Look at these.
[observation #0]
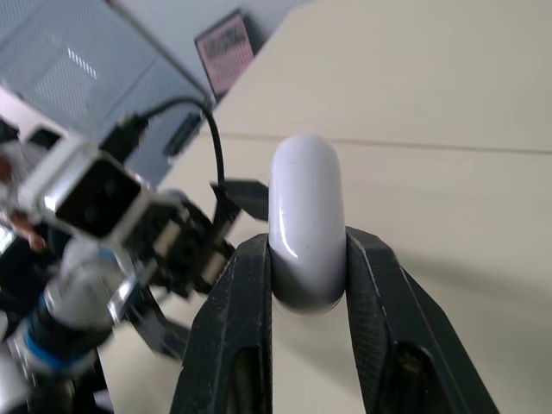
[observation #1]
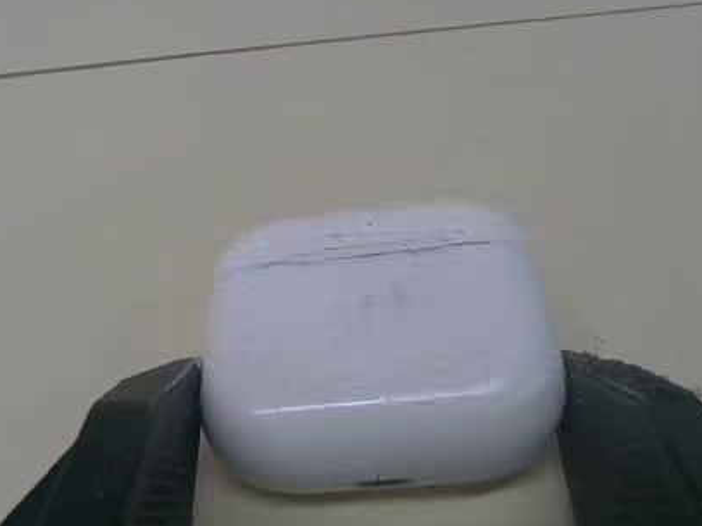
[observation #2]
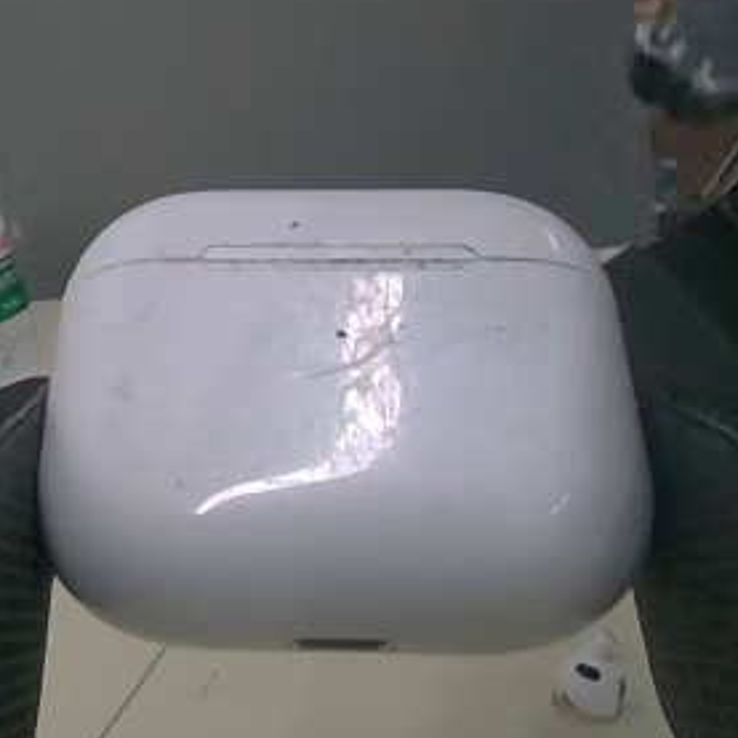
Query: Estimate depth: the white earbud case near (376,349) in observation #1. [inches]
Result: About 3.5 in.
